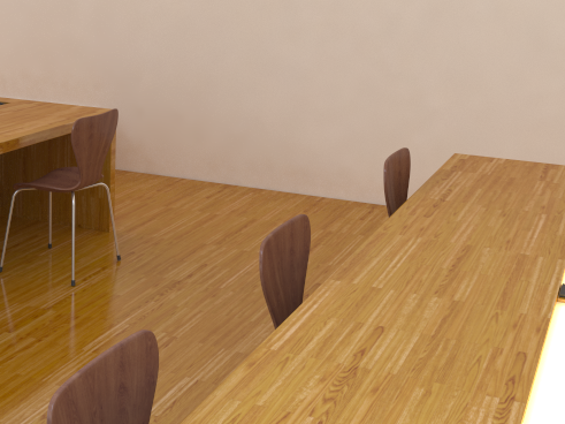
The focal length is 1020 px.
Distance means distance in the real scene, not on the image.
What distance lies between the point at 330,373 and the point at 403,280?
0.64m

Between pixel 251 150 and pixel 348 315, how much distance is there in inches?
149

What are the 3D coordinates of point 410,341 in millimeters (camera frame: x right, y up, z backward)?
(262, -268, -2171)

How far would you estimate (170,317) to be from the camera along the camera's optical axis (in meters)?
3.90

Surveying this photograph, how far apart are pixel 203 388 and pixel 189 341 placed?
400 millimetres

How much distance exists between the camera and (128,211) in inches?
211

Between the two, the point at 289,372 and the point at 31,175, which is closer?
the point at 289,372

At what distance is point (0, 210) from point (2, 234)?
1.21 feet

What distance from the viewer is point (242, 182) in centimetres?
609

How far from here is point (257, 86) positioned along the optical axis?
5.93 meters

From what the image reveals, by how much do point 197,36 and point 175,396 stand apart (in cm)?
320

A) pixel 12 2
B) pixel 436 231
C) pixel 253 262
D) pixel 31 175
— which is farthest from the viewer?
pixel 12 2

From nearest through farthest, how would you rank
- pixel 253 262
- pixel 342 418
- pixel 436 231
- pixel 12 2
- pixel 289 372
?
pixel 342 418, pixel 289 372, pixel 436 231, pixel 253 262, pixel 12 2

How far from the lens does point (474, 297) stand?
247cm

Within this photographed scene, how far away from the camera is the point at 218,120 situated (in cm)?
605

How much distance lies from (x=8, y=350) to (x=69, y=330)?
285mm

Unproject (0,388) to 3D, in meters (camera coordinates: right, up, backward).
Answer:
(-0.89, -0.56, -3.18)

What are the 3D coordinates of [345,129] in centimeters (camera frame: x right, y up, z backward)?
(35, 46, -582)

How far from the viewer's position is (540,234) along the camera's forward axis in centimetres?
307

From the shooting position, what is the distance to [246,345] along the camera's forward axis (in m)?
3.69

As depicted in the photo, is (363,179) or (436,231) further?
(363,179)

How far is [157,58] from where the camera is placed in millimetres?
6091

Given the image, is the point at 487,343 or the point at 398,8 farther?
the point at 398,8
